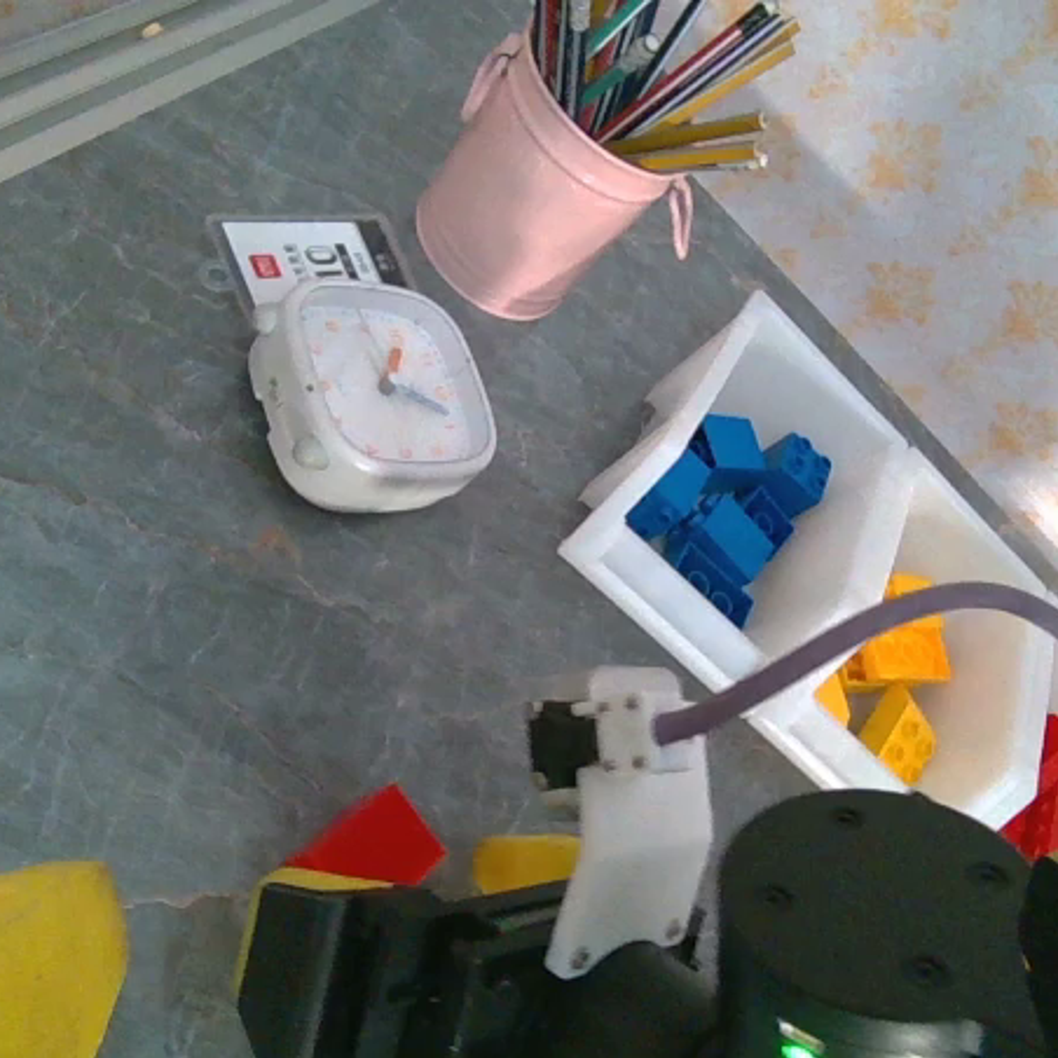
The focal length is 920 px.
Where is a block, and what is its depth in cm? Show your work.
Pixel: (897, 736)
Opposite edges: (876, 707), (927, 759)
Span in pixels = √((927 - 876)² + (759 - 707)²) = 73 px
True span ≈ 3.6 cm
Depth = focal length × true span / span in pixels = 920 × 3.6 / 73 = 45.4 cm
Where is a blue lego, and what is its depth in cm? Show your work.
Pixel: (797, 473)
Opposite edges: (773, 445), (818, 502)
Span in pixels = √((818 - 773)² + (502 - 445)²) = 73 px
True span ≈ 4.0 cm
Depth = focal length × true span / span in pixels = 920 × 4.0 / 73 = 50.4 cm
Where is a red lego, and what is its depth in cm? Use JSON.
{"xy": [382, 841], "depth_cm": 30.9}
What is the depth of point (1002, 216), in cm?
59.6
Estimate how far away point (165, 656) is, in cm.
32.4
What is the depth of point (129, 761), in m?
0.304
